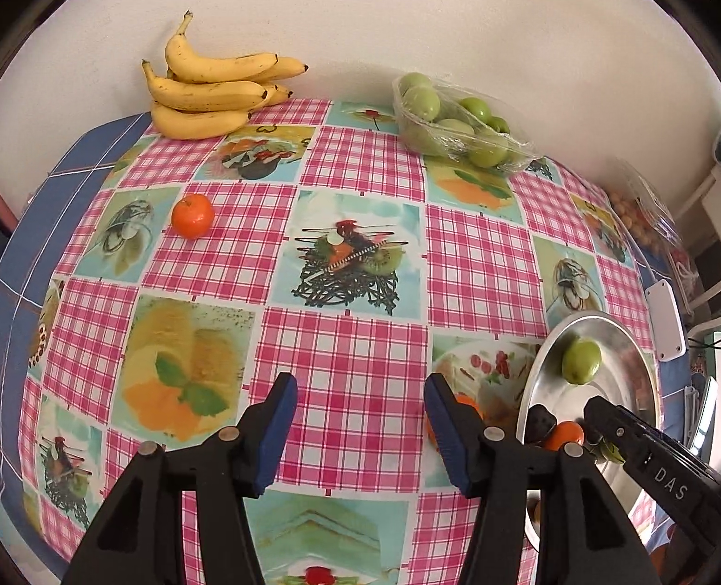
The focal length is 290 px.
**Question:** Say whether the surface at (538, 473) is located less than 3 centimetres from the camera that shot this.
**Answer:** no

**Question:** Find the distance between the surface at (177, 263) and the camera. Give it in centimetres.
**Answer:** About 21.1 centimetres.

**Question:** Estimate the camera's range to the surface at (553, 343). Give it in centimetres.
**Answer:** 18.3 centimetres, roughly.

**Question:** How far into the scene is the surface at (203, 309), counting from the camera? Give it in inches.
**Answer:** Its depth is about 7.7 inches.

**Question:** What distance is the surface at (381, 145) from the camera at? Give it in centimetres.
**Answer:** Roughly 30.9 centimetres.

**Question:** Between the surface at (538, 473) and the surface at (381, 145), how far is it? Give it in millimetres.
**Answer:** Somewhere around 340 millimetres.

